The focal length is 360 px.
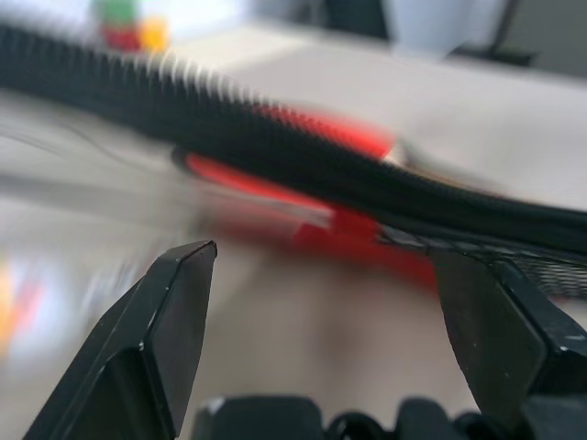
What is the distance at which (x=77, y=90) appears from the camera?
87 mm

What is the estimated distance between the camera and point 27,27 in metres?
0.086

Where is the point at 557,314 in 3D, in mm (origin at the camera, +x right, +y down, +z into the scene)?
(46, 16, 63)

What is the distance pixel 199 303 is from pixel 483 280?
6.3 cm

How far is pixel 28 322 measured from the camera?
16.6cm

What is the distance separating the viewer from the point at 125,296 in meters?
0.068

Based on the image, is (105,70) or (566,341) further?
(105,70)

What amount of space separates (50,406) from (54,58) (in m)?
0.076

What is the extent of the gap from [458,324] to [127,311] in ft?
0.235

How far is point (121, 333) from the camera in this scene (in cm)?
6.1

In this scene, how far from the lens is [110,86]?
0.283 ft

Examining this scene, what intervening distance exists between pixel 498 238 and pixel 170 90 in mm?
85

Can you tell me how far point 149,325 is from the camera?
6.1 centimetres

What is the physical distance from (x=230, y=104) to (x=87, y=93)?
34 mm

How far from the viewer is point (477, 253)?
0.082 m

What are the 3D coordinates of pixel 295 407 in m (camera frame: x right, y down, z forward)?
(0.000, 0.026, 0.051)

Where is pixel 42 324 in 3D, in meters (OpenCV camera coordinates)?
(-0.115, 0.047, 0.165)

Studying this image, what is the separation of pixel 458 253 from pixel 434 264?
0.012 m

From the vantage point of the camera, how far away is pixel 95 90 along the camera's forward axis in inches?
3.40
